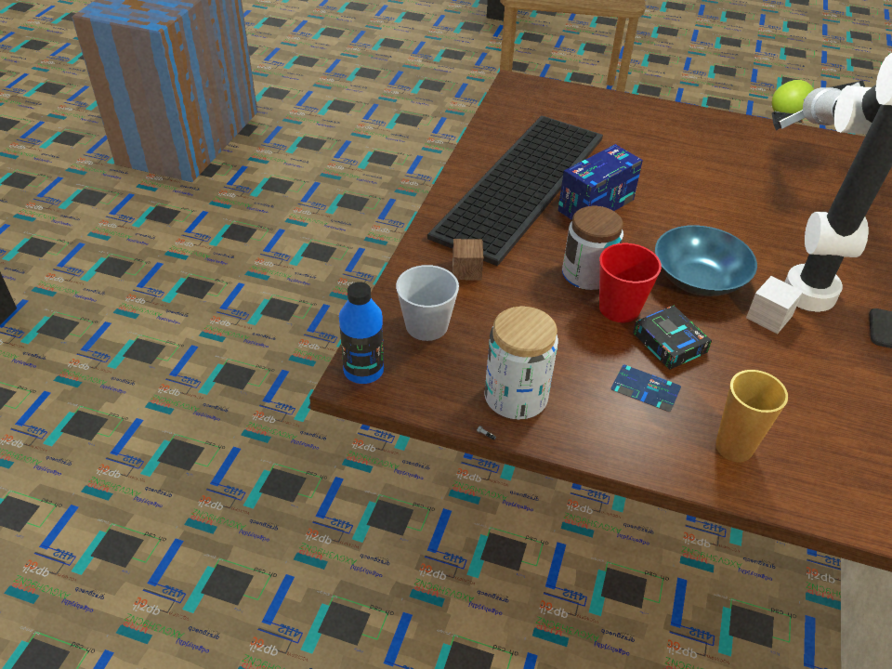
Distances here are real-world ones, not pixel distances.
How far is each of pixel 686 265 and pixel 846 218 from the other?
0.253 metres

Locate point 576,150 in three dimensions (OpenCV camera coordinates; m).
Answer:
(0.241, -0.340, 1.573)

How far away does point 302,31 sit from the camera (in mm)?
3385

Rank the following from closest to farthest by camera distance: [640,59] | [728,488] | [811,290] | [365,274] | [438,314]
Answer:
[728,488] < [438,314] < [811,290] < [365,274] < [640,59]

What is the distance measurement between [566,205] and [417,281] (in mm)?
346

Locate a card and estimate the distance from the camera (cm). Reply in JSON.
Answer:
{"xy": [646, 387], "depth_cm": 118.7}

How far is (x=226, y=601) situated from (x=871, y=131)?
1383mm

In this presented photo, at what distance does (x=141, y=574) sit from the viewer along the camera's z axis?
1713 mm

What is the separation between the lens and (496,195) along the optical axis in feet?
4.813

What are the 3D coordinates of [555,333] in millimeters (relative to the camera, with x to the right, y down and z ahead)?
(137, -2, 1067)

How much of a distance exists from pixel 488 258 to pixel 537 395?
32.5cm

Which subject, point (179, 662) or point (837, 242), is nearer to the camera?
point (837, 242)

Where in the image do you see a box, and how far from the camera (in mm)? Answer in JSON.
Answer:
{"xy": [672, 336], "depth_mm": 1223}

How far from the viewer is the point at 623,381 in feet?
3.918

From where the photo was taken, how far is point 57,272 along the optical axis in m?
2.341

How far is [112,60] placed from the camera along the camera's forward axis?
2417 millimetres

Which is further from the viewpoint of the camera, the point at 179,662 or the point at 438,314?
the point at 179,662

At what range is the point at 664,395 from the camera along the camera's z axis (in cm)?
117.8

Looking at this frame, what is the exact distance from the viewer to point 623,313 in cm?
126.1
